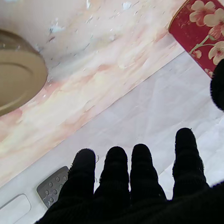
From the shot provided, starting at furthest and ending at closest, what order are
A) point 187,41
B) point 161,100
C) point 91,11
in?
point 161,100, point 187,41, point 91,11

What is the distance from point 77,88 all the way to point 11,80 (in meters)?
0.14

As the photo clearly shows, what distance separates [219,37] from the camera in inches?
10.34

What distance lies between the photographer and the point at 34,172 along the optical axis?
466 mm

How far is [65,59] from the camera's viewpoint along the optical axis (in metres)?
0.20

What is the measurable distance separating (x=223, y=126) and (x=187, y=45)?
34.3cm

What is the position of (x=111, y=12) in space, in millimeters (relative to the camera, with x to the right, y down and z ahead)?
(0, -108, 185)

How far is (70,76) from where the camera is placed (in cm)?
24.2

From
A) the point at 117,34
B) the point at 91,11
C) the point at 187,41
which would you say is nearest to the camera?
the point at 91,11

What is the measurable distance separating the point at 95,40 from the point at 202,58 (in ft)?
0.64

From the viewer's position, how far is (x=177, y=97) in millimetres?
555

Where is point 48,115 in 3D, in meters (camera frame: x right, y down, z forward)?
(-0.104, 0.005, 0.300)

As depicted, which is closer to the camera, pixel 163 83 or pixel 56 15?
pixel 56 15

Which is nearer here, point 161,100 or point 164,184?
point 164,184

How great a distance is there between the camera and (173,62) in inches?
24.05

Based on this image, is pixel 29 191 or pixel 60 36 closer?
pixel 60 36

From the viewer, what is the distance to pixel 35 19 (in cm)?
14.0

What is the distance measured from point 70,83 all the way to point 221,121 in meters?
0.49

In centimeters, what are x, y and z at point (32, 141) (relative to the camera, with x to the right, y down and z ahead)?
(-15.0, 5.7, 35.2)

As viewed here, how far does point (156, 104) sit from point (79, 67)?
36.5cm

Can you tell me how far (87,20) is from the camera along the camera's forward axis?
17.3cm

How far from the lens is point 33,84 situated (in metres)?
0.17

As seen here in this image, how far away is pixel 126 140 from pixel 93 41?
34.4 centimetres
